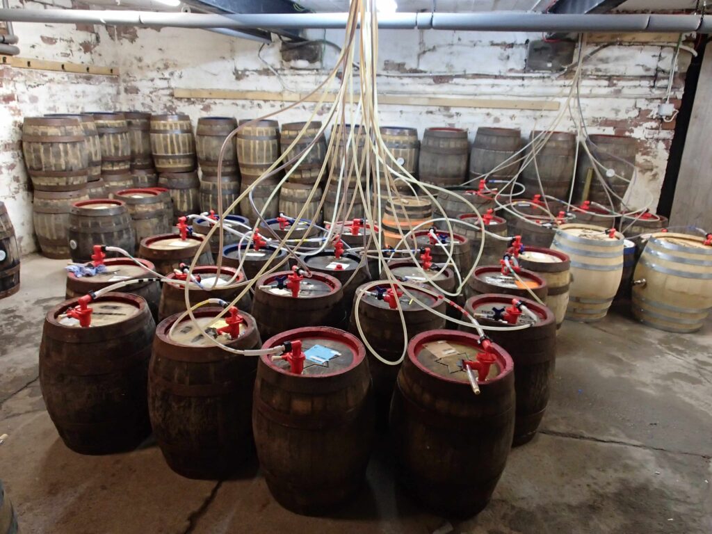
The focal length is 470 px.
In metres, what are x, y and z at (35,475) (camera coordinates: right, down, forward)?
(-1.43, 0.93, 2.08)

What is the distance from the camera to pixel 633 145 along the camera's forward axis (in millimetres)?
4680

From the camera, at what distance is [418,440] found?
1.77 m

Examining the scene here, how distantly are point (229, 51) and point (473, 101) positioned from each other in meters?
3.11

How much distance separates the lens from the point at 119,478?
6.78 feet

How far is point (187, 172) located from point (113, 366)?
419cm

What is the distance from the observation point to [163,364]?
1.87 m

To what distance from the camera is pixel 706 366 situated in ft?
10.8

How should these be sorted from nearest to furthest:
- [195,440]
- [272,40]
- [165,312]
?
1. [195,440]
2. [165,312]
3. [272,40]

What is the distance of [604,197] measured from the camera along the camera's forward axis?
4770 millimetres

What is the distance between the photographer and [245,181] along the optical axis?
562 cm

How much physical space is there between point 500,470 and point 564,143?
3844 mm

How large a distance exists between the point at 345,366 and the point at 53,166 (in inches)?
169

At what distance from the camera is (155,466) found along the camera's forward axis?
2141 mm

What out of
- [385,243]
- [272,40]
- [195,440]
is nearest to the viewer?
[195,440]

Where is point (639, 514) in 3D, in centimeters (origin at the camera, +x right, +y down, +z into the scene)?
(123, 107, 202)

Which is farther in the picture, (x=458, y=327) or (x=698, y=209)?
(x=698, y=209)

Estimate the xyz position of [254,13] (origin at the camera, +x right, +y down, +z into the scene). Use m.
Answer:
(-0.84, -2.11, 3.88)

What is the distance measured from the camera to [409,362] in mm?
1817

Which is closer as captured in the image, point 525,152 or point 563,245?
point 563,245

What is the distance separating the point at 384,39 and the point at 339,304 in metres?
4.22

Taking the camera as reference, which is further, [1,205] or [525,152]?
[525,152]

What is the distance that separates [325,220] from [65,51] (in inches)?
138
